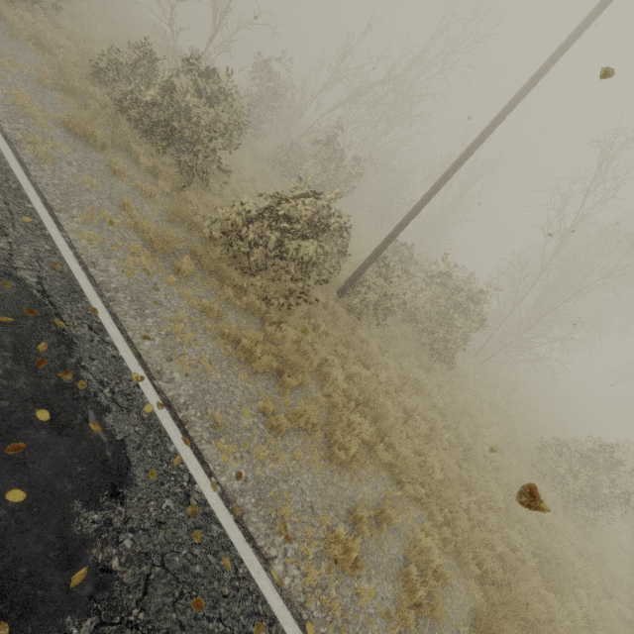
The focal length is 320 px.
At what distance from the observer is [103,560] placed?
9.80ft

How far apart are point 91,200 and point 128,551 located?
685 cm

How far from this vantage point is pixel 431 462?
7426 mm

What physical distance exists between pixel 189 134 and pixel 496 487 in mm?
13287

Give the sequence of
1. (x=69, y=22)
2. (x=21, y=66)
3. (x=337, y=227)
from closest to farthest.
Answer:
(x=337, y=227) < (x=21, y=66) < (x=69, y=22)

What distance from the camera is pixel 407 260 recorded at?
15875mm

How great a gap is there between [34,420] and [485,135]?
1095 centimetres

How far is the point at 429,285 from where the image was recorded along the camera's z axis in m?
13.6

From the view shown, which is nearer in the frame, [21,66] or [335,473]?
[335,473]

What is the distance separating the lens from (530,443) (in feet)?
43.2

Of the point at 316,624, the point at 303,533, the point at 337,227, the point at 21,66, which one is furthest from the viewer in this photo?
the point at 21,66

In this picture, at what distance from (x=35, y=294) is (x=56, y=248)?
1234 mm

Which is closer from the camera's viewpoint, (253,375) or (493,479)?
(253,375)

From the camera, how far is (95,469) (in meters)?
3.45

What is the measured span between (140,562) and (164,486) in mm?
751

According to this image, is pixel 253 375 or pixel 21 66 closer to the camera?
pixel 253 375

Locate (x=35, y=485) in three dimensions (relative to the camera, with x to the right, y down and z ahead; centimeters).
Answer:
(-271, 162, 304)

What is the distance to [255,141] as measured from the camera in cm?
2188

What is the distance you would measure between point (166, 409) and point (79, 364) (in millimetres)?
1247

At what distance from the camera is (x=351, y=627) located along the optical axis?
4.15 metres

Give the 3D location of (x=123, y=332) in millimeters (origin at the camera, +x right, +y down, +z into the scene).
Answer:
(-3038, 241, 4973)

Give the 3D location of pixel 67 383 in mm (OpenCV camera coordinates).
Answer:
(-3041, 816, 3869)

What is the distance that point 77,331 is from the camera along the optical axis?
4.44 meters
